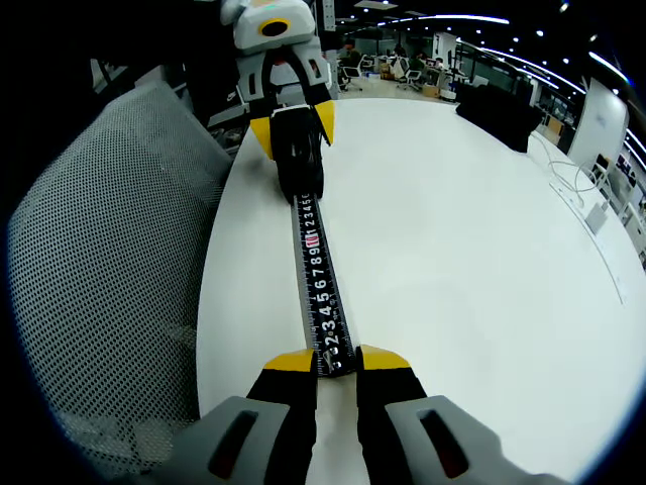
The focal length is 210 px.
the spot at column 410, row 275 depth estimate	6.3 inches
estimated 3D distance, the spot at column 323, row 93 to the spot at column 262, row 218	5.7 inches
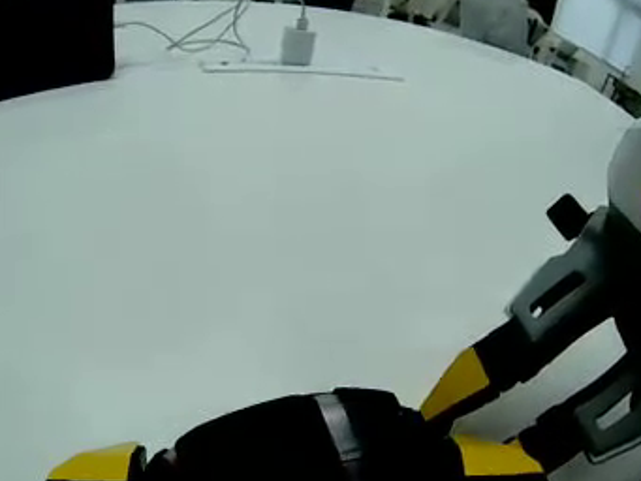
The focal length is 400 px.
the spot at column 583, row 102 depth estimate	38.5 inches
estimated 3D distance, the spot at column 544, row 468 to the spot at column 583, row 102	48.5 inches
